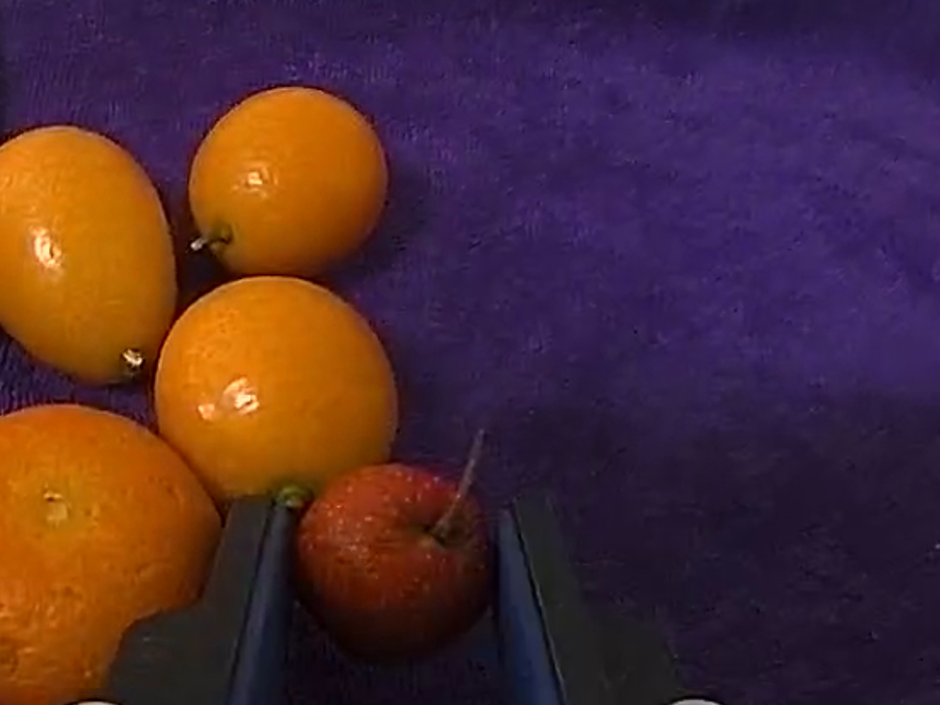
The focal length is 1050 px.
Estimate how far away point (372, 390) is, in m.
0.137
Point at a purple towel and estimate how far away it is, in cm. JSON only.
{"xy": [683, 152], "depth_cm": 22.0}
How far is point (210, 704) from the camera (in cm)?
8.1
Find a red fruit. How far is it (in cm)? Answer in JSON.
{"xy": [390, 559], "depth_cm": 10.9}
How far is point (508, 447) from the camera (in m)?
0.158
